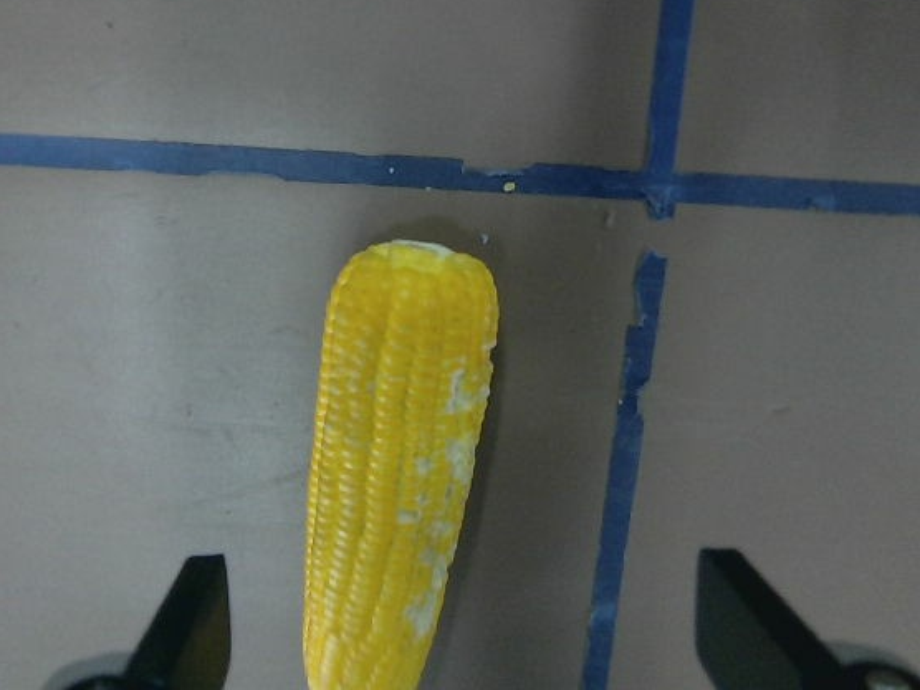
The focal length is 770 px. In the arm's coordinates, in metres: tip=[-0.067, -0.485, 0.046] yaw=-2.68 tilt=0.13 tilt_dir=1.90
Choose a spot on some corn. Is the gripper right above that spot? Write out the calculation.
Corn: at (412, 313)
Spot straight below the gripper: (442, 436)
Error right in the picture ≈ -0.009 m
Error up in the picture ≈ 0.038 m
Picture right, in the arm's axes = (cos(yaw), sin(yaw)) = (cos(-2.68), sin(-2.68)) = (-0.895, -0.445)
Picture up, in the arm's axes = (-sin(yaw), cos(yaw)) = (0.445, -0.895)
Move = error right * picture right + error up * picture up = -0.009 * (-0.895, -0.445) + 0.038 * (0.445, -0.895) = (0.025, -0.030) m
Target = tip + move = (-0.067, -0.485) + (0.025, -0.030) = (-0.042, -0.515) m
Length of the move = sqrt(0.025^2 + (-0.030)^2) = 0.039 m
Lined up (within 0.02 m)? 0.039 >= 0.02, so no
